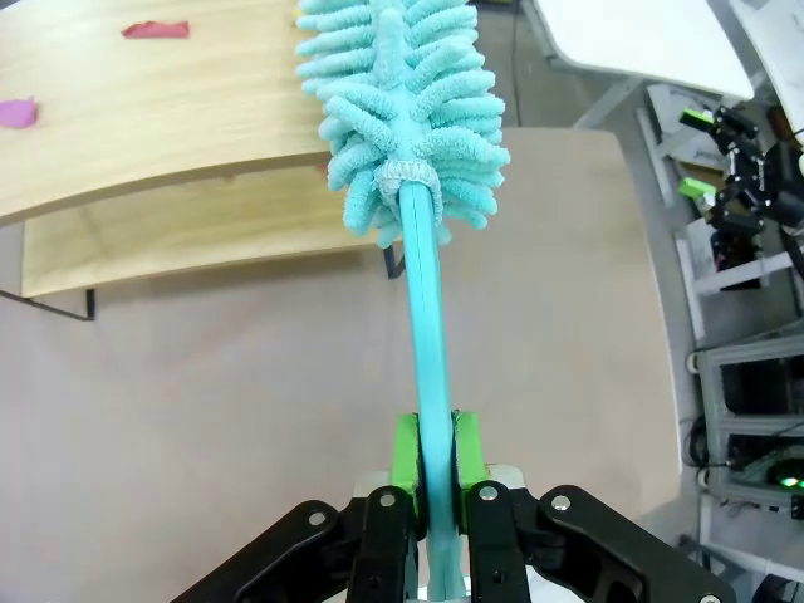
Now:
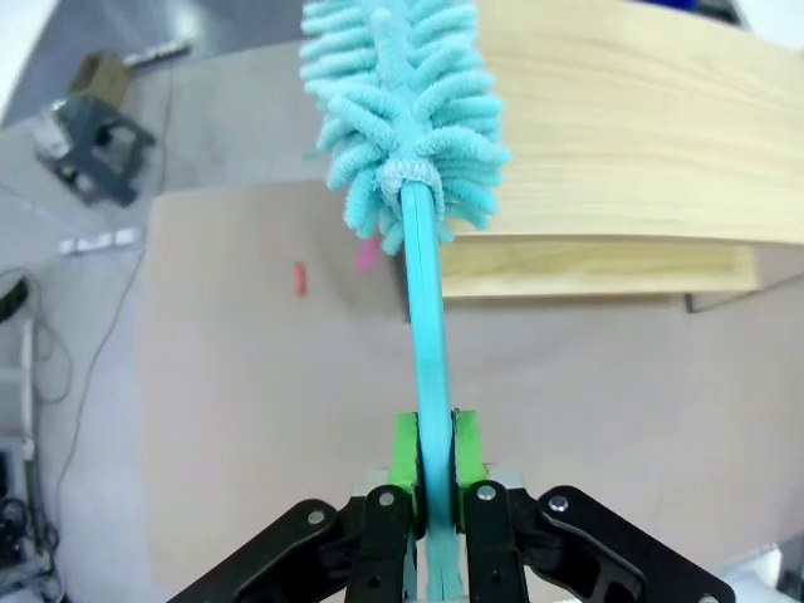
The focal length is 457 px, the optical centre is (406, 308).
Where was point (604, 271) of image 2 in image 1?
[188, 244]
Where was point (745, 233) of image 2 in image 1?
[155, 169]
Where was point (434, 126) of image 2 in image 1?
moved
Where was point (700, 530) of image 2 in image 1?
hidden
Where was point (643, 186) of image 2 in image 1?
[42, 153]
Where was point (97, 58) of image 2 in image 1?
out of view
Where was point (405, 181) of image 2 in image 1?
moved
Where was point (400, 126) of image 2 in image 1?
moved
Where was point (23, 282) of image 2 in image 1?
out of view
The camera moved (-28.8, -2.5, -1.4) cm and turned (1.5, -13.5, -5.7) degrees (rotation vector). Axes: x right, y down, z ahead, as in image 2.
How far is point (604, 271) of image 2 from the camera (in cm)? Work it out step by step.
Same point in image 1: (188, 244)
Lens distortion: too large to triangulate
Depth ~ 41.8 cm
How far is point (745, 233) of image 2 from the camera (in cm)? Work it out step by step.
Same point in image 1: (155, 169)
Lens distortion: too large to triangulate
Depth ~ 23.5 cm
